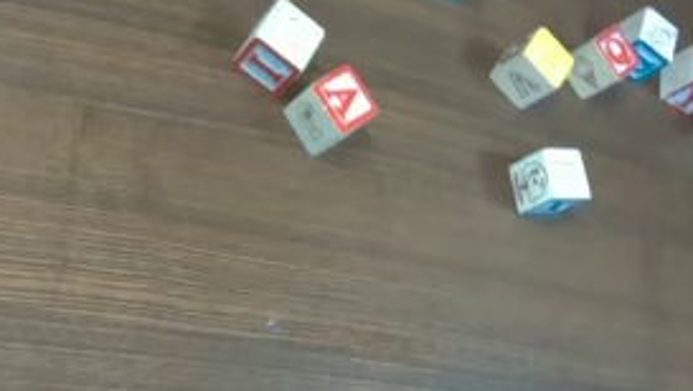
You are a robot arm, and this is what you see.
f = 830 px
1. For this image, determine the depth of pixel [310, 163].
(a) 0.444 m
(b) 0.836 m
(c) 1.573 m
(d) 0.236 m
(a)
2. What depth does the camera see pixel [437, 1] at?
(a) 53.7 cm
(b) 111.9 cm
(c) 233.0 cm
(a)
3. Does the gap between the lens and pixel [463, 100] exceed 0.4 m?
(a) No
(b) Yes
(b)
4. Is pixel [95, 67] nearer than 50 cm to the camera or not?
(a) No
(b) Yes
(b)
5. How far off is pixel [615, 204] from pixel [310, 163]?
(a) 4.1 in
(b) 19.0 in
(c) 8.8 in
(c)
